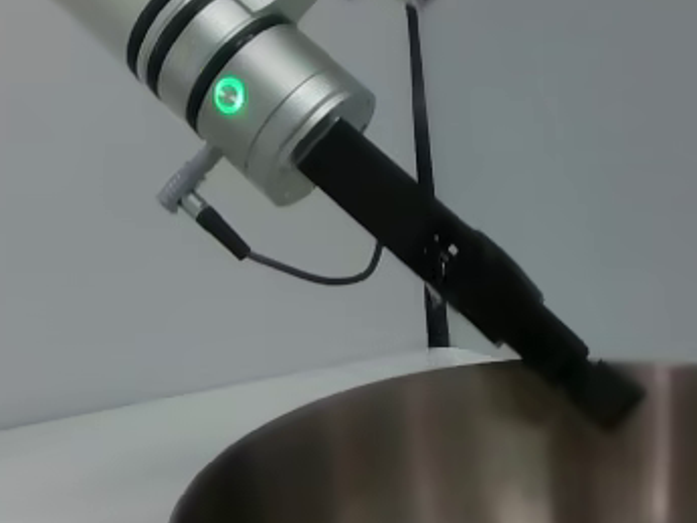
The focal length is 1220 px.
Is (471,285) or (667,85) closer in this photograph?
(471,285)

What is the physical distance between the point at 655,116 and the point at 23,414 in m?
0.478

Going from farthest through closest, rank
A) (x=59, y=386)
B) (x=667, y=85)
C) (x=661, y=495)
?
1. (x=59, y=386)
2. (x=667, y=85)
3. (x=661, y=495)

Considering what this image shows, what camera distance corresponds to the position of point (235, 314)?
0.937 m

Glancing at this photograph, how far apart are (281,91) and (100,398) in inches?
19.68

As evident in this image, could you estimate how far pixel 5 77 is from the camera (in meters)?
0.834

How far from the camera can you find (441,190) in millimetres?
991

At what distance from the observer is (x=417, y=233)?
44.0 centimetres

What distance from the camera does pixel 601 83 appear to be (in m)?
0.813

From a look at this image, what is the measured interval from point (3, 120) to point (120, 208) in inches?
4.15

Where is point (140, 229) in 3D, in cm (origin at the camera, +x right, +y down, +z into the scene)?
(-15.3, -2.4, 89.3)

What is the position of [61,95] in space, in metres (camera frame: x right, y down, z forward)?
(-0.203, -0.117, 0.854)

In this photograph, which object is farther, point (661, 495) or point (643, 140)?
point (643, 140)

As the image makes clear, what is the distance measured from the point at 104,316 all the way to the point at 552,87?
359mm

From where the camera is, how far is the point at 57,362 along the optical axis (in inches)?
34.50

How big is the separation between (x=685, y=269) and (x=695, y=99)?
10.7 centimetres

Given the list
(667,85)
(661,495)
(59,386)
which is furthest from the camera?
(59,386)

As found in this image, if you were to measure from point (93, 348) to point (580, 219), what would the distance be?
360mm

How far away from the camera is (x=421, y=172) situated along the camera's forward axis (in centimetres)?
99.8

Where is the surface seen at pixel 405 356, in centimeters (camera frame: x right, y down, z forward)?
(4.6, 7.8, 100.3)

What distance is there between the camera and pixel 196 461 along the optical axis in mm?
750

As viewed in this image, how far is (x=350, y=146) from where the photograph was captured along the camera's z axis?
44.8 cm

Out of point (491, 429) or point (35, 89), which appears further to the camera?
point (35, 89)
